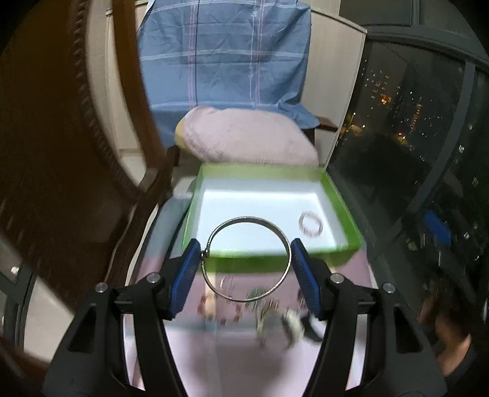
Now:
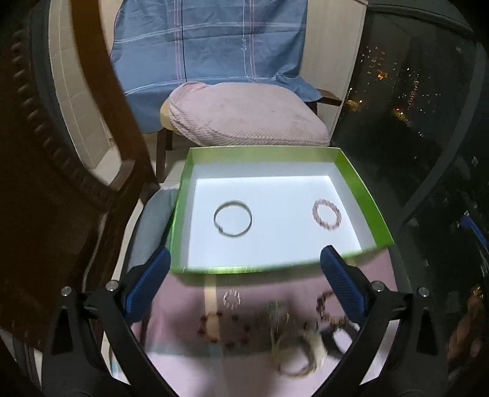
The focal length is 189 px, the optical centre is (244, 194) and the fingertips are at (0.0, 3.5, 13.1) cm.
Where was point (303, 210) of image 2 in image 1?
[291, 220]
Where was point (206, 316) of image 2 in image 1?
[205, 296]
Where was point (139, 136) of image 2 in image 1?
[163, 152]
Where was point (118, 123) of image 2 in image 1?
[148, 136]
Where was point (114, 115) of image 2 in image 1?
[146, 128]
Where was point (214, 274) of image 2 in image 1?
[215, 259]
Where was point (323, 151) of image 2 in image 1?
[311, 172]
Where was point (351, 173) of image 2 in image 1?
[332, 190]
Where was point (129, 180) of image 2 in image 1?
[153, 185]
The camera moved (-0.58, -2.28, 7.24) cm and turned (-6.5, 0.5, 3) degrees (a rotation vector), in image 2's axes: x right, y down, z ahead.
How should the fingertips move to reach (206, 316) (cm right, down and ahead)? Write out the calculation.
Same point in image 1: (205, 296)
Lens distortion: too large to triangulate
Depth ≈ 19.2 cm
Right of the camera ≈ -4.7 cm
Down from the camera ≈ 15.1 cm
From the fingertips = (right, down, depth) - fingertips = (-4.7, 15.1, 19.2) - (0.0, 3.5, 13.1) = (-4.7, 11.6, 6.1) cm
Between the fingers? no
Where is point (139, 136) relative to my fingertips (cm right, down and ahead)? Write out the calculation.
Same point in image 1: (163, 152)
Lens distortion: too large to triangulate
Depth ≈ 23.4 cm
Right of the camera ≈ -15.2 cm
Down from the camera ≈ -8.3 cm
From the fingertips = (right, down, depth) - fingertips = (-15.2, -8.3, 23.4) - (0.0, 3.5, 13.1) = (-15.2, -11.8, 10.3) cm
Between the fingers? no
